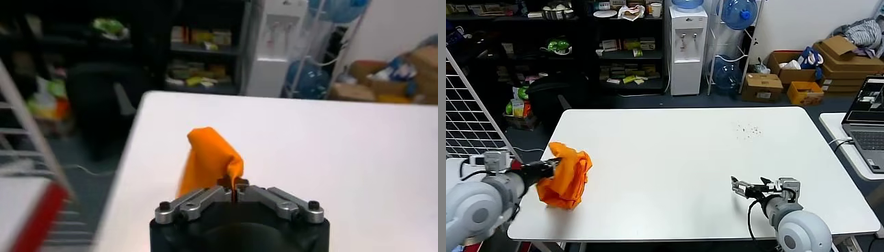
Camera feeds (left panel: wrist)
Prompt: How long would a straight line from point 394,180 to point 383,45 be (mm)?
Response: 2218 millimetres

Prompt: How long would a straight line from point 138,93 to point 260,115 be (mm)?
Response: 704 millimetres

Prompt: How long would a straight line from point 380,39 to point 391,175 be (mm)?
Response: 2161 millimetres

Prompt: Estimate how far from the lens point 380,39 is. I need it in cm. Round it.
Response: 209 centimetres

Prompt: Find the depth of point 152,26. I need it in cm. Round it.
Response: 118 centimetres

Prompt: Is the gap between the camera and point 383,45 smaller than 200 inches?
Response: yes

